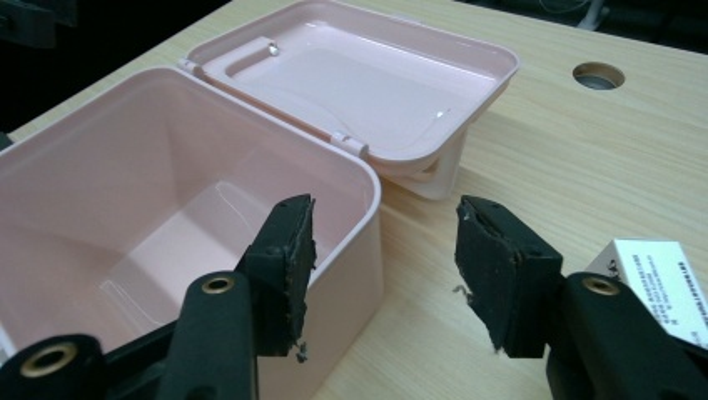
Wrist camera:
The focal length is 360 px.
Between the spot at pixel <540, 289> and the spot at pixel <697, 270>, how far is it?
A: 5.2 in
B: 11.0 in
B
Between the small white carton seen at <660, 282> and the spot at pixel <37, 195>, how far is it?
A: 14.3 in
B: 26.6 in
C: 49.5 in
D: 7.7 in
A
Between the spot at pixel <695, 287> and the spot at pixel <247, 270>, how far is it?
A: 1.7 in
B: 3.6 in
C: 16.6 in
D: 7.7 in
D
Between the spot at pixel <244, 285> and the spot at pixel <60, 220>, how far is it?
A: 10.7 in
B: 5.0 in
A
please estimate depth for the small white carton seen at <660, 282>
A: 10.3 in
B: 2.5 in
C: 4.0 in
D: 6.4 in
D
the spot at pixel <540, 289> vs the spot at pixel <60, 220>, which is further away
A: the spot at pixel <60, 220>
B: the spot at pixel <540, 289>
A
Say the depth of the spot at pixel <37, 195>.
A: 14.5 in
B: 9.5 in
C: 22.1 in
D: 6.3 in
B
Compute the depth of the spot at pixel <695, 287> in camera coordinates.
A: 6.3 in
B: 10.6 in
A
